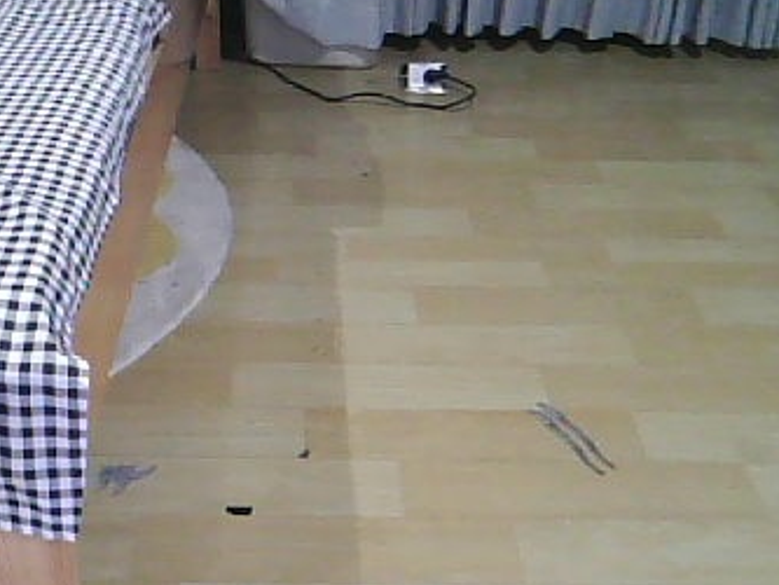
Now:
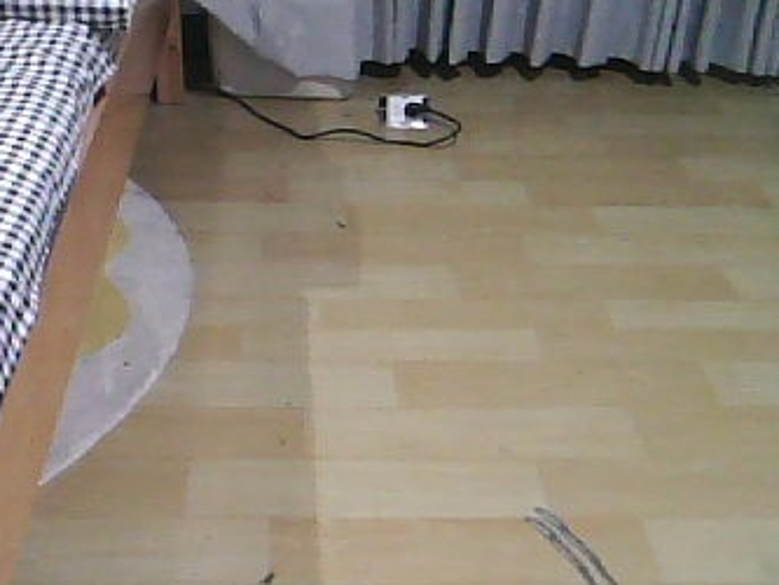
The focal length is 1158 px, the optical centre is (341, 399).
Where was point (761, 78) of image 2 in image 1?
[757, 51]
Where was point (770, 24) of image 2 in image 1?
[765, 3]
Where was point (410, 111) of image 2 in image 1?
[429, 77]
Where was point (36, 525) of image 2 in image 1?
[102, 409]
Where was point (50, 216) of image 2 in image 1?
[124, 127]
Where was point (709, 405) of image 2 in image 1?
[696, 324]
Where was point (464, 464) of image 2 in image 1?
[475, 368]
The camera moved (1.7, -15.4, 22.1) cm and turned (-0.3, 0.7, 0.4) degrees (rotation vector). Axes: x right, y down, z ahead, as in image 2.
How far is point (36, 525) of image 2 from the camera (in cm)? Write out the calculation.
Match in image 1: (102, 409)
Lens distortion: small
Corrected for the turn = (102, 409) rotated by (0.3, -0.7, -0.4) degrees = (87, 405)
Parallax in y = 405 - 525 = -120 px
Pixels from centre = 405 - 399 = 6 px
Depth = (focal length × move down - pixels from centre × move ahead) / parallax = (1158 × (-15.4) - 6 × 22.1) / (-120) = (-17833.2 - 132.6) / (-120) = -17965.8 / (-120) = 149.7 cm
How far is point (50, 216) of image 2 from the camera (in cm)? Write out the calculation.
Match in image 1: (124, 127)
Lens distortion: small
Corrected for the turn = (124, 127) rotated by (0.3, -0.7, -0.4) degrees = (107, 122)
Parallax in y = 122 - 216 = -94 px
Pixels from centre = 122 - 399 = -277 px
Depth = (focal length × move down - pixels from centre × move ahead) / parallax = (1158 × (-15.4) - (-277) × 22.1) / (-94) = (-17833.2 - (-6121.7)) / (-94) = -11711.5 / (-94) = 124.6 cm
